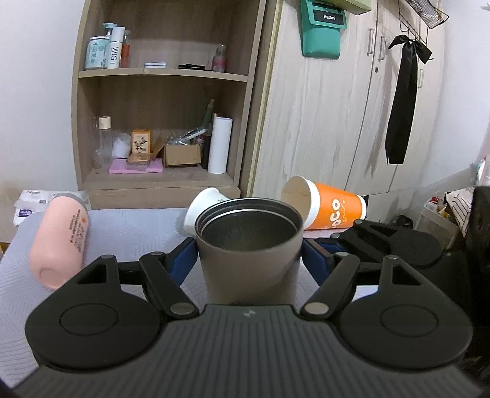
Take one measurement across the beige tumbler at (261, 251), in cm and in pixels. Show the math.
Physical size ≈ 5.9 cm
Edges: (198, 251), (300, 251)
Apparent size = 300 − 198 = 102 px
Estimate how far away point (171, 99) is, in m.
0.762
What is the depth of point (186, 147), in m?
0.706
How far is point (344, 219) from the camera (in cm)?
33.3
